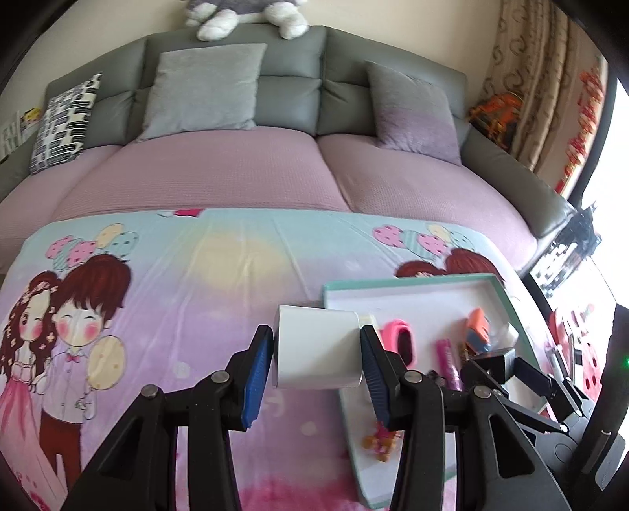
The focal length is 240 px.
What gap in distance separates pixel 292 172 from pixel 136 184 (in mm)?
350

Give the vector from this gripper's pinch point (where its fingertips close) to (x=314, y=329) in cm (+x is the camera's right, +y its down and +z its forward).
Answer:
(0.1, -0.6, -1.7)

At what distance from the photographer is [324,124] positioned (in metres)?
0.806

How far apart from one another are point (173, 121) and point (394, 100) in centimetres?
74.5

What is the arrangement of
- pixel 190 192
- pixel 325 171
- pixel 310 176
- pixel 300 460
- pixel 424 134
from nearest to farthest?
pixel 300 460
pixel 190 192
pixel 310 176
pixel 325 171
pixel 424 134

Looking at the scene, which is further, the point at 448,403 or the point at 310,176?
the point at 310,176

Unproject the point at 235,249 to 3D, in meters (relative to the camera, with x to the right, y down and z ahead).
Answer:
(-0.103, -0.028, 0.306)

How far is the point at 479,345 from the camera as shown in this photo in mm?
220

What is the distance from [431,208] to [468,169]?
58.4cm

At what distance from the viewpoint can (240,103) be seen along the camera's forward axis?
0.606m

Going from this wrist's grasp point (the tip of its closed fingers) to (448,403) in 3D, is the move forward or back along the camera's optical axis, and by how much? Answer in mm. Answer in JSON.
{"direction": "back", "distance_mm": 64}

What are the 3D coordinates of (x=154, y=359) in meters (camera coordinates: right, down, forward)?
(-0.161, 0.090, 0.194)

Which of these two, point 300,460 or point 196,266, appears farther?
point 196,266

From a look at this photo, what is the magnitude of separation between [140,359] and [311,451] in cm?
18.9

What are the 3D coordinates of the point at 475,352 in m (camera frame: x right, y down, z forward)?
(0.189, 0.095, 0.225)

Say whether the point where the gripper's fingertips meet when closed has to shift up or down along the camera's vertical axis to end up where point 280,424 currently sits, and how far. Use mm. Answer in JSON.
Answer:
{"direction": "down", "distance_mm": 101}

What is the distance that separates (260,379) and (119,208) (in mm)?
469

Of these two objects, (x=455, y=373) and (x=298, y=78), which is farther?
(x=298, y=78)

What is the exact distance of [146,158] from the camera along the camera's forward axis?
47.0cm

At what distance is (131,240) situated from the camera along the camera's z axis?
0.930 ft

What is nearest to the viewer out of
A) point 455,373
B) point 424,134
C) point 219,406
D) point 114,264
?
point 219,406

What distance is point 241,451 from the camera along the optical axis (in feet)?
0.522

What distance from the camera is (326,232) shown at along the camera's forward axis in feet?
1.170

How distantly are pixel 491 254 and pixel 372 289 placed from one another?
0.328m

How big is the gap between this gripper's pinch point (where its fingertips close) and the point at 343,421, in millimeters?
122

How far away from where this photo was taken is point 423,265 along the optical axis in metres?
0.338

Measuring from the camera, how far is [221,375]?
77 mm
